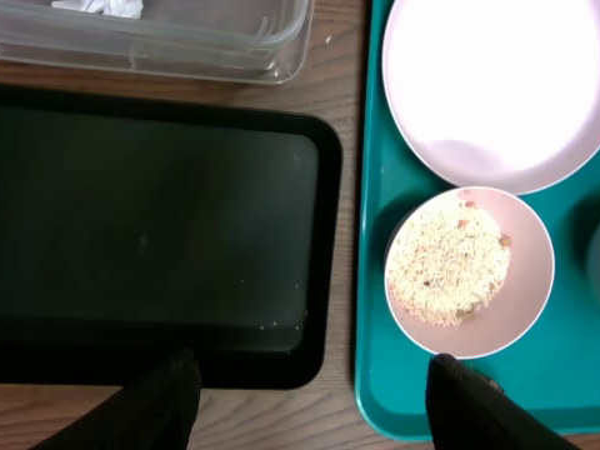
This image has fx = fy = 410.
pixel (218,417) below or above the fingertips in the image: below
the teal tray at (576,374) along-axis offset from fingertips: 19 centimeters
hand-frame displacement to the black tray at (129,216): left 13 centimeters, down 5 centimeters and forward 19 centimeters
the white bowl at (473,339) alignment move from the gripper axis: right 12 centimeters and down 13 centimeters
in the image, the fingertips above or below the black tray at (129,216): below
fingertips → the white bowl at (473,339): 24 centimeters
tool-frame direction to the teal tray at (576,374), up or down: down
